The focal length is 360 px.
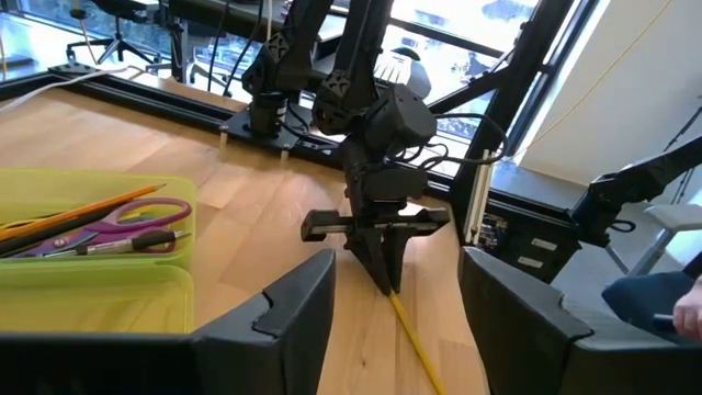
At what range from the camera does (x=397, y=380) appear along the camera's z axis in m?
0.328

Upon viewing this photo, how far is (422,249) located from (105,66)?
716 mm

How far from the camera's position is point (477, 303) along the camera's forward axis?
0.293 ft

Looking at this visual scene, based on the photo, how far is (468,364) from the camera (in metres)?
0.363

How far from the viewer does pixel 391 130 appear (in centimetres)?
40.9

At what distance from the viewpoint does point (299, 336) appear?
0.231 feet

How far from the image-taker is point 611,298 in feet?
3.768

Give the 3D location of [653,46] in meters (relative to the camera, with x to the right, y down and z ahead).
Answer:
(2.374, -1.232, 2.792)

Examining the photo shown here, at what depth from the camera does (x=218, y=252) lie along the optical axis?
398mm

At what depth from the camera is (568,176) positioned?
3.391 m

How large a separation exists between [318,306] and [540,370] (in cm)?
4.7

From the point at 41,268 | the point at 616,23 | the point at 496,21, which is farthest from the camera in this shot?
the point at 496,21

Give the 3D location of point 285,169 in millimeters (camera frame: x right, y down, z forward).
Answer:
(-114, -54, 592)

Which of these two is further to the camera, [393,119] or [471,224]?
[471,224]

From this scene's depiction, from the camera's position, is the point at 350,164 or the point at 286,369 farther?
the point at 350,164

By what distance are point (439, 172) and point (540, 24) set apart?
28.8cm

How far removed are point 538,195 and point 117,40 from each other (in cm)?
390.9

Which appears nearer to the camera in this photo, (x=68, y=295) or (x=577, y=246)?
(x=68, y=295)

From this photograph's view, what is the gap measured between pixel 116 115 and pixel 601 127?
3.673 meters

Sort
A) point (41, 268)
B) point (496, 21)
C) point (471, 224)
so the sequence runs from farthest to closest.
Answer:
point (496, 21) → point (471, 224) → point (41, 268)

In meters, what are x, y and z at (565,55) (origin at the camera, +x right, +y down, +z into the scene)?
(1.891, -1.310, 3.149)

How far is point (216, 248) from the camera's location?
40.4 centimetres

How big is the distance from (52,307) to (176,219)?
0.134m
